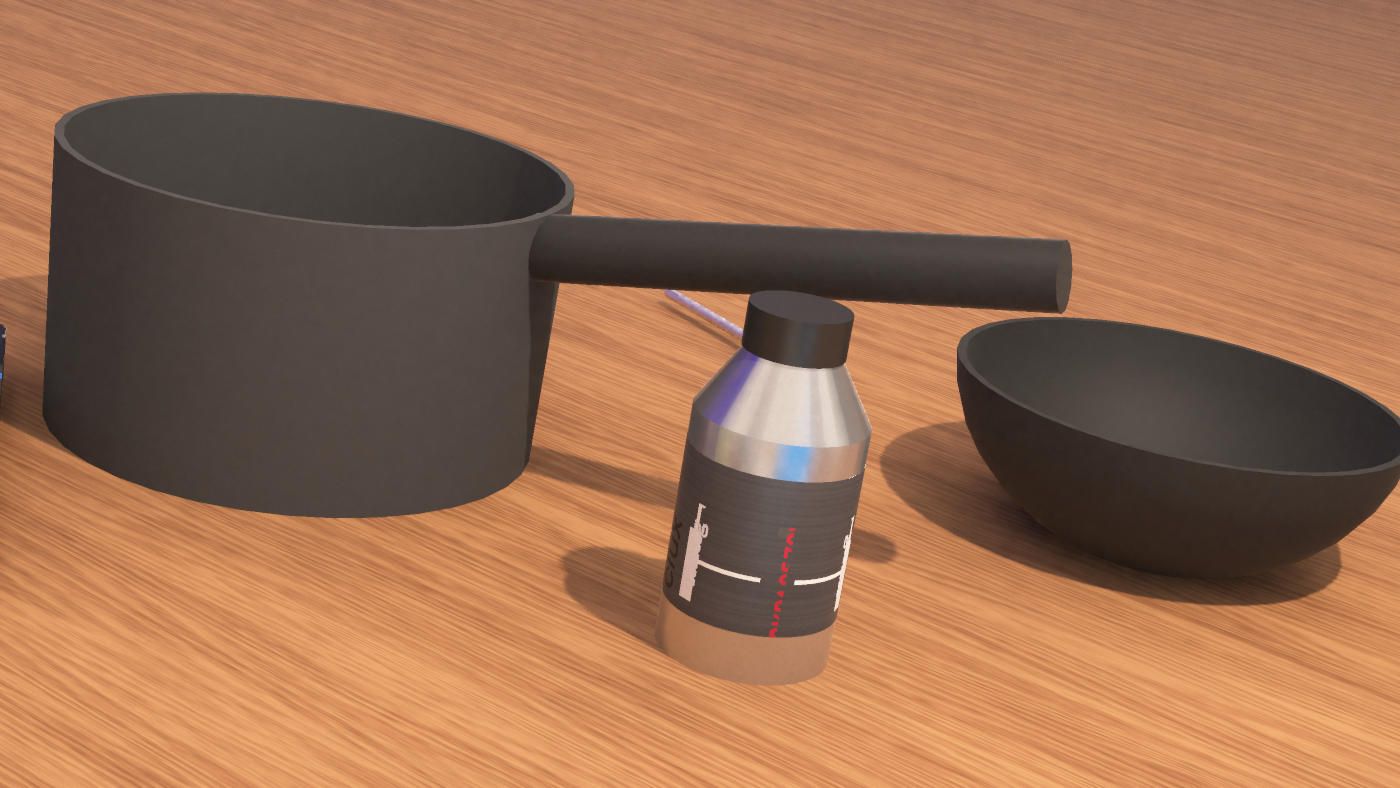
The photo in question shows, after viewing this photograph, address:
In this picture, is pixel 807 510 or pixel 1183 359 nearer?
pixel 807 510

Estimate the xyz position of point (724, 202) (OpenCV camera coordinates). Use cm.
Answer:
(1.3, -9.9, 120.8)

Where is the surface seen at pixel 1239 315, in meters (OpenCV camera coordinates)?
(0.267, -0.039, 1.152)

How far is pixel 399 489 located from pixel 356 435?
0.082ft

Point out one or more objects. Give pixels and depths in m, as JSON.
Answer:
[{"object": "pot", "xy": [376, 316], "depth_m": 0.706}, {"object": "bottle", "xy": [767, 499], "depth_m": 0.642}]

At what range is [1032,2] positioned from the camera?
214.6cm

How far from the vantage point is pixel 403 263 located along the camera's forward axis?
703 millimetres

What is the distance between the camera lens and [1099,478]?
74.8 cm

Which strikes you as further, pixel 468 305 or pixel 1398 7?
pixel 1398 7

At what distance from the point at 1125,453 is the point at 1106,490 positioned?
0.016 m

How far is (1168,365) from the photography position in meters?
0.882

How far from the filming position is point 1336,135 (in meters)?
1.709

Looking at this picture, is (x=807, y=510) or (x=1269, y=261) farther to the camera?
(x=1269, y=261)

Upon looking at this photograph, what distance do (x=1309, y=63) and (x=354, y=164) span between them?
4.539 ft

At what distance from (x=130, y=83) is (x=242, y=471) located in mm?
593

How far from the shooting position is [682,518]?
660 mm

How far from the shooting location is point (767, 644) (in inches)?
25.82

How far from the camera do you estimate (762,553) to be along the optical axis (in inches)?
25.46
